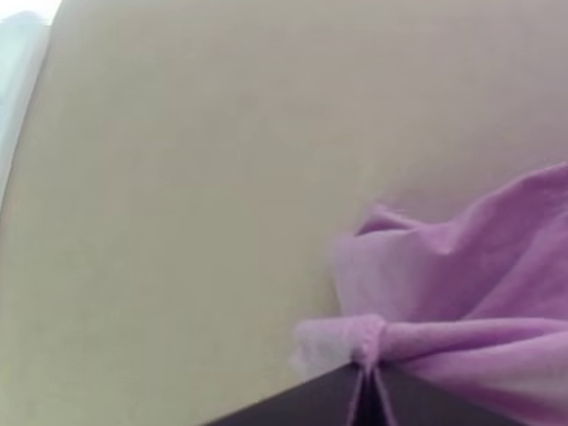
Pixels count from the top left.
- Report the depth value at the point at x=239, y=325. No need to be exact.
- I'd estimate 0.23 m.
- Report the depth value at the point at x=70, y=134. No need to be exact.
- I'd estimate 0.32 m.
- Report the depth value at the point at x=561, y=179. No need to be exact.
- I'd estimate 0.20 m.
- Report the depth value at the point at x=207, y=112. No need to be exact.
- I'd estimate 0.29 m.
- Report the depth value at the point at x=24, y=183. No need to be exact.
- I'd estimate 0.31 m.
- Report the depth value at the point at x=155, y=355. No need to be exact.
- I'd estimate 0.24 m.
